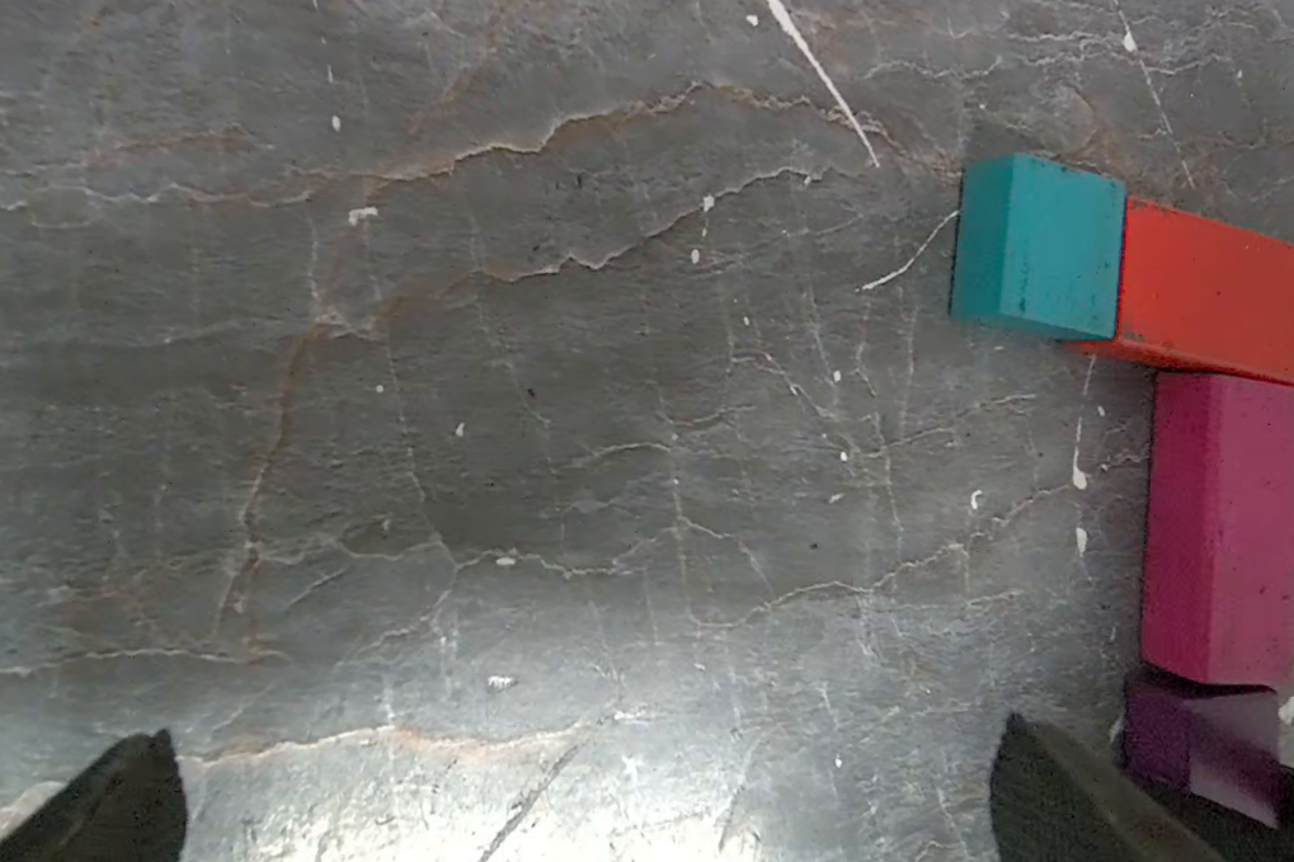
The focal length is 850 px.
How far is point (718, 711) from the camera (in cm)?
15.6
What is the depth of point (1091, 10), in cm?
19.3
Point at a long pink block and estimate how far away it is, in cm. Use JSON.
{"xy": [1222, 550], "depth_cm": 17.9}
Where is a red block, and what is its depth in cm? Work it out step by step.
Position in the image: (1214, 286)
Edge pixels: (1191, 370), (1232, 227)
Apparent span = √((1232 - 1191)² + (370 - 227)²) = 149 px
Real span ≈ 3.1 cm
Distance from the camera = focal length × real span / apparent span = 850 × 3.1 / 149 = 17.7 cm
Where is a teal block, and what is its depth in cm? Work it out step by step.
Position in the image: (1044, 217)
Edge pixels: (1031, 331), (1047, 161)
Apparent span = √((1047 - 1031)² + (331 - 161)²) = 171 px
Real span ≈ 3.2 cm
Distance from the camera = focal length × real span / apparent span = 850 × 3.2 / 171 = 15.9 cm
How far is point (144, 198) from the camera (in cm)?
13.0
